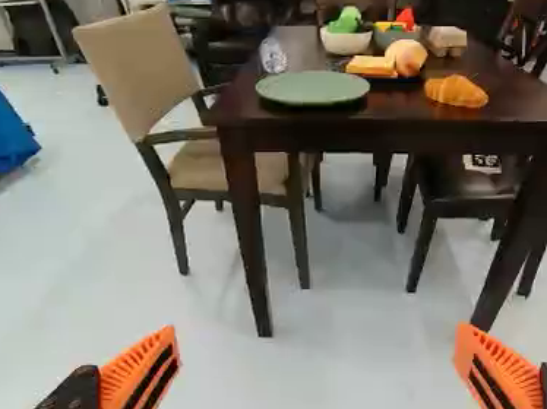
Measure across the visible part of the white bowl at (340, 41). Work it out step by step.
Real size ≈ 13.8 cm
Edges: (322, 40), (369, 44)
Apparent size = √((369 - 322)² + (44 - 40)²) = 47 px
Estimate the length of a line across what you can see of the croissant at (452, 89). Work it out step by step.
Real size ≈ 12.2 cm
Edges: (424, 86), (485, 93)
Apparent size = √((485 - 424)² + (93 - 86)²) = 61 px
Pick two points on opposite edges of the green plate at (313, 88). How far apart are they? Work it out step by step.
Real size ≈ 24.2 cm
Edges: (256, 88), (369, 88)
Apparent size = 369 - 256 = 113 px
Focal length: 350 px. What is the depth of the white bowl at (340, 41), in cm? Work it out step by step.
Distance from the camera = focal length · real size / apparent size = 350 · 13.8 / 47 = 102.8 cm
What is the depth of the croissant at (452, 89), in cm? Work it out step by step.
Distance from the camera = focal length · real size / apparent size = 350 · 12.2 / 61 = 70.0 cm
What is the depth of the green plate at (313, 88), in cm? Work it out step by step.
Distance from the camera = focal length · real size / apparent size = 350 · 24.2 / 113 = 75.0 cm
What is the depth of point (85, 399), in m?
0.113
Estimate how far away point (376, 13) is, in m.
1.494
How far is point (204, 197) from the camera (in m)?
1.091
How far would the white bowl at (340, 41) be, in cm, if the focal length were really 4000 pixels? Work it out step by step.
Distance from the camera = focal length · real size / apparent size = 4000 · 13.8 / 47 = 1174.5 cm
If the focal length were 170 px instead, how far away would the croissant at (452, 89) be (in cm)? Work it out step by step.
Distance from the camera = focal length · real size / apparent size = 170 · 12.2 / 61 = 34.0 cm
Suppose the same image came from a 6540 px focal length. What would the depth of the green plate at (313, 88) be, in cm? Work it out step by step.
Distance from the camera = focal length · real size / apparent size = 6540 · 24.2 / 113 = 1400.6 cm
